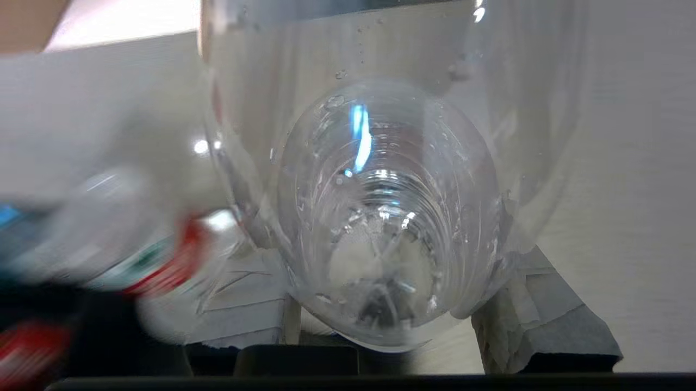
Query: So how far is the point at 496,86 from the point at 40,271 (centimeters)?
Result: 40.3
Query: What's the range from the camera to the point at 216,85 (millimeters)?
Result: 373
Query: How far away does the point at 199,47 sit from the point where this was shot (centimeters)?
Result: 40.7
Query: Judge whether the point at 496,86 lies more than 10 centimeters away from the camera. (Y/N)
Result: Y
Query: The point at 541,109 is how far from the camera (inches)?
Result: 12.1
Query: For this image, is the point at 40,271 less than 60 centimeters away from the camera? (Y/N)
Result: Y
